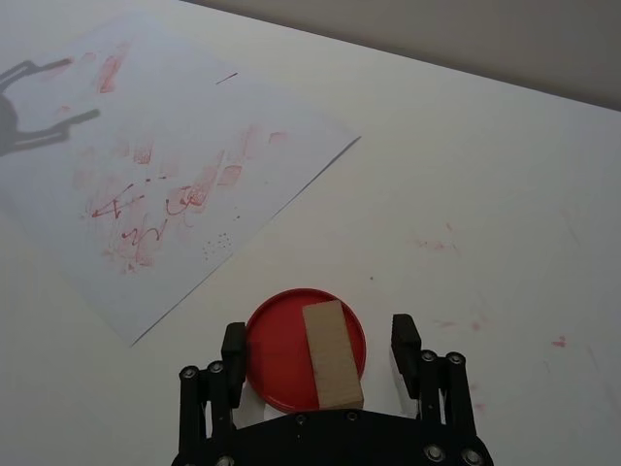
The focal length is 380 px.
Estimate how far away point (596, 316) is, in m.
0.21
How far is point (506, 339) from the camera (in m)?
0.21
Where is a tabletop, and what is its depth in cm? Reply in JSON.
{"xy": [505, 174], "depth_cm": 26.7}
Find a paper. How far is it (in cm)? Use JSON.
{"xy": [147, 183], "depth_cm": 27.0}
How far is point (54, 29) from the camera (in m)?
0.37
